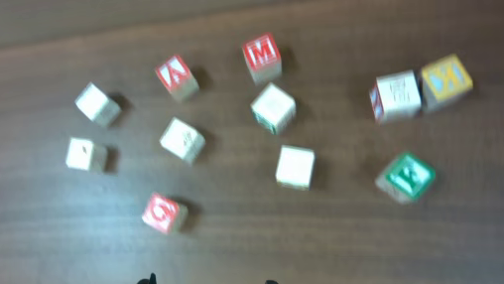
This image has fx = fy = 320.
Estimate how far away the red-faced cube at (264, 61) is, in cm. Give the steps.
Real span ≈ 4.2 cm
Opposite edges: (255, 39), (271, 78)
Apparent span = sqrt((271 - 255)^2 + (78 - 39)^2) = 42 px
Depth = focal length * real span / apparent span = 320 * 4.2 / 42 = 32.0 cm
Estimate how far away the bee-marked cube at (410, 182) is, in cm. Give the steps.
Real span ≈ 3.3 cm
Opposite edges: (390, 165), (422, 192)
Apparent span = sqrt((422 - 390)^2 + (192 - 165)^2) = 42 px
Depth = focal length * real span / apparent span = 320 * 3.3 / 42 = 25.1 cm
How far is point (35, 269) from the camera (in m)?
0.373
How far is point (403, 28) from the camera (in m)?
0.317
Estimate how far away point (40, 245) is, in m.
0.376
